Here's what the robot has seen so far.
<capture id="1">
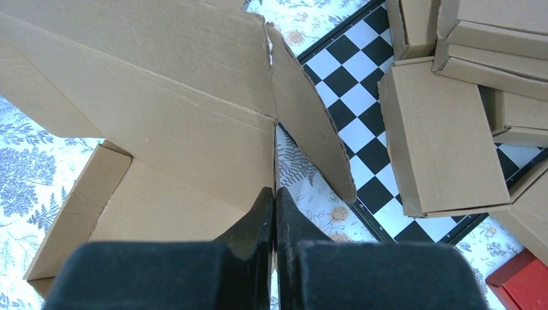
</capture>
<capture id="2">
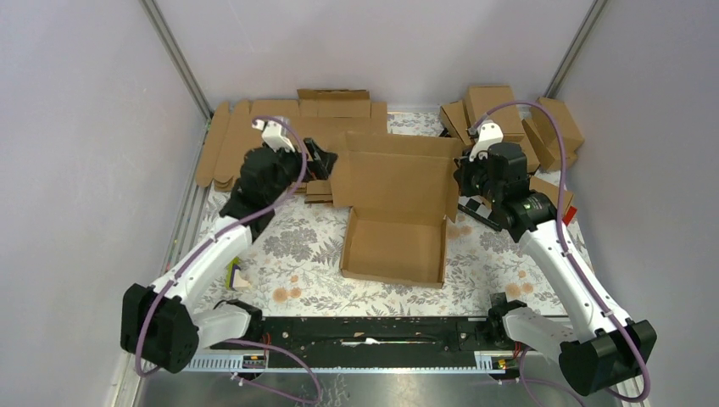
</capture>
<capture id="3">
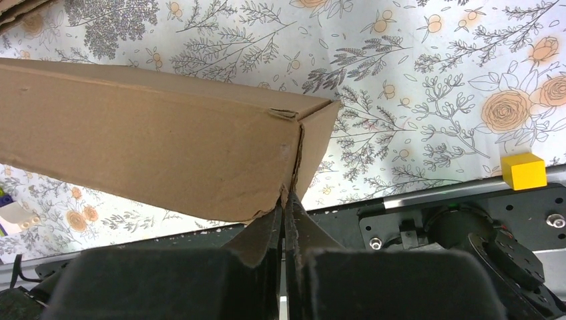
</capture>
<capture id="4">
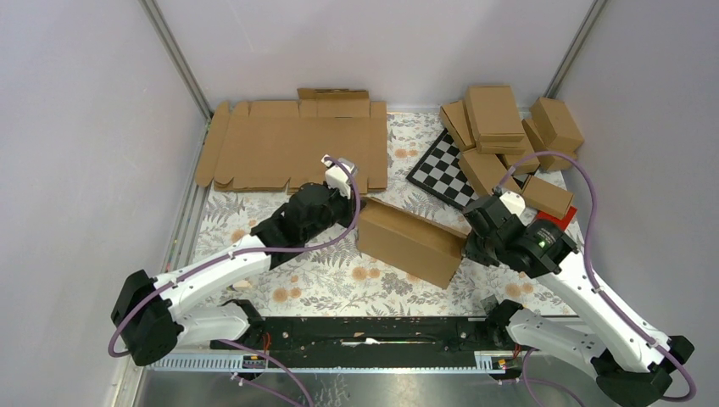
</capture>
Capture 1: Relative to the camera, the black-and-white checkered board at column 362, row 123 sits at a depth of 0.37 metres.
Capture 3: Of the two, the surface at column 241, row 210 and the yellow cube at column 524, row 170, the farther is the yellow cube at column 524, row 170.
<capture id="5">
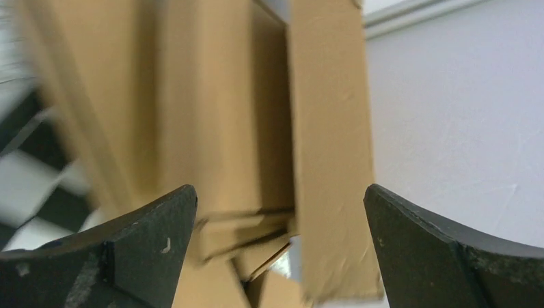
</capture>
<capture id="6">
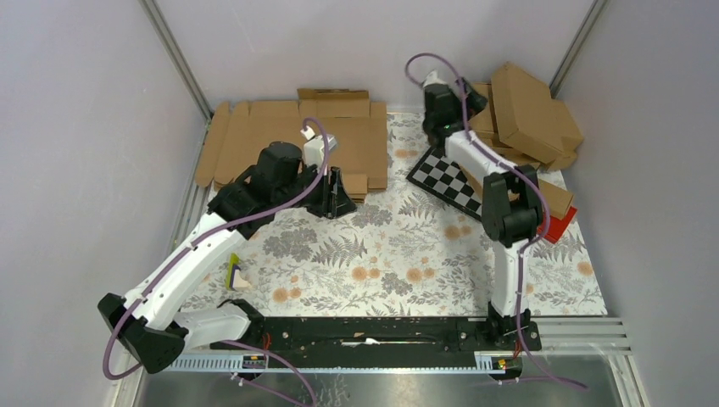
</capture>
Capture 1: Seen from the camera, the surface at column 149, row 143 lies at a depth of 0.29 metres.
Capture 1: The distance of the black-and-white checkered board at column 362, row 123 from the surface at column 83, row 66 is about 0.31 metres.
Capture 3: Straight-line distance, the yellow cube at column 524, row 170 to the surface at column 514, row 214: 0.06 metres.
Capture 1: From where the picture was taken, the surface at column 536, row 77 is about 0.28 metres away.
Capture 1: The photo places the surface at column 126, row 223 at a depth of 0.38 metres.
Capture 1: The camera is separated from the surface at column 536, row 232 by 0.30 metres.
